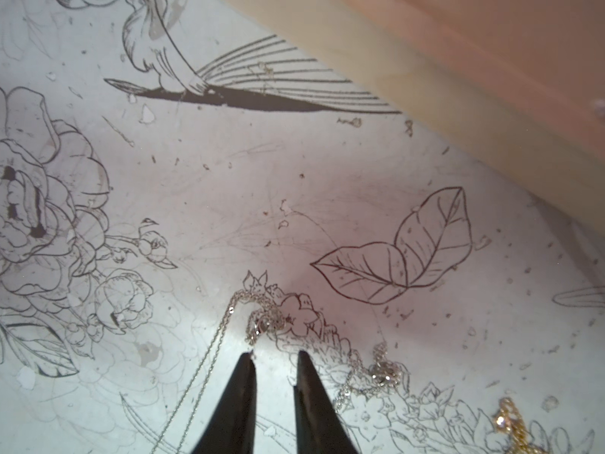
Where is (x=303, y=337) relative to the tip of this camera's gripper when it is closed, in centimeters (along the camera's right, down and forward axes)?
(1.1, -0.2, 2.3)

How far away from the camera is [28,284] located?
0.372ft

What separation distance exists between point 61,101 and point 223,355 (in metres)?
0.133

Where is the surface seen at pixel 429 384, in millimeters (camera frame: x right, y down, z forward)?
(55, 65, 121)

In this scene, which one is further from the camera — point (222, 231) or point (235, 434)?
point (222, 231)

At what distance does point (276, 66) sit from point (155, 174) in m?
0.068

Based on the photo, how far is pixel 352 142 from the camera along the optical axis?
0.108m

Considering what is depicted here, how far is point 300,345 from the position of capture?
118mm

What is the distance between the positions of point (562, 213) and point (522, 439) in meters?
0.092

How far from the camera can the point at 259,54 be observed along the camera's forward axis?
103 mm

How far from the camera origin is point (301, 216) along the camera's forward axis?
111 mm

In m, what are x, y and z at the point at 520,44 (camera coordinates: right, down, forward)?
(0.080, -0.063, 0.103)

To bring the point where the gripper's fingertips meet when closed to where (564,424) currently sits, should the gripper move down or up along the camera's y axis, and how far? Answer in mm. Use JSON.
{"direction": "down", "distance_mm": 29}

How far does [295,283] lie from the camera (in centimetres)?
11.5

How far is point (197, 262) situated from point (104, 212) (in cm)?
5.0

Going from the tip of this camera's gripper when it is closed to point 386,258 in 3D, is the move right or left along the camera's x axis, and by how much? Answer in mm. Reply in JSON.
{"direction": "right", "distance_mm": 46}

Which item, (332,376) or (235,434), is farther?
(332,376)

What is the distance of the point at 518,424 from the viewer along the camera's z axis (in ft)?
0.405

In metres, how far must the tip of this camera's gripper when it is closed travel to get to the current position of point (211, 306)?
0.041

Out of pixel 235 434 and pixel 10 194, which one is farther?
pixel 10 194

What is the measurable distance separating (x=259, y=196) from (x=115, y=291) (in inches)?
3.28

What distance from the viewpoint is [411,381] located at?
12.1 cm

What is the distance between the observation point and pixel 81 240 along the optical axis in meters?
0.111

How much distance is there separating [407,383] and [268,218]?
0.302 feet

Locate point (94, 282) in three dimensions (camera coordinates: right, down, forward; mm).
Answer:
(-102, 26, 114)
